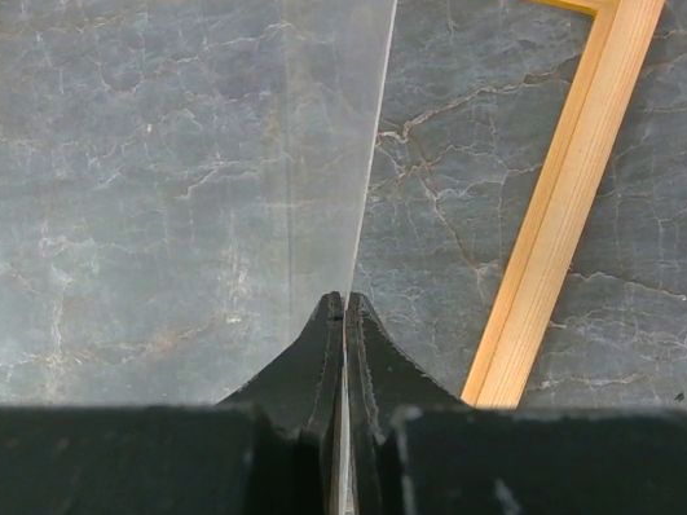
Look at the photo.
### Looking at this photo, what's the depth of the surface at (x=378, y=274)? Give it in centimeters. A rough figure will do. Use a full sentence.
The z-distance from the camera to the surface at (x=378, y=274) is 25 cm.

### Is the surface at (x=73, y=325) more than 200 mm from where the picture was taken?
yes

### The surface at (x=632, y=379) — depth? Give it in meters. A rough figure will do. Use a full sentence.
The range from the camera to the surface at (x=632, y=379) is 0.22 m.

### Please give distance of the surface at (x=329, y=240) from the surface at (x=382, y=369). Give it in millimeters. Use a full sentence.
Measured point to point, the surface at (x=329, y=240) and the surface at (x=382, y=369) are 161 mm apart.

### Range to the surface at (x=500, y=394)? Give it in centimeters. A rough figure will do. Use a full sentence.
The surface at (x=500, y=394) is at a depth of 22 cm.

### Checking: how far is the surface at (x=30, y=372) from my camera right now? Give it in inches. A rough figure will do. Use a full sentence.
From the viewpoint of this photo, the surface at (x=30, y=372) is 12 in away.

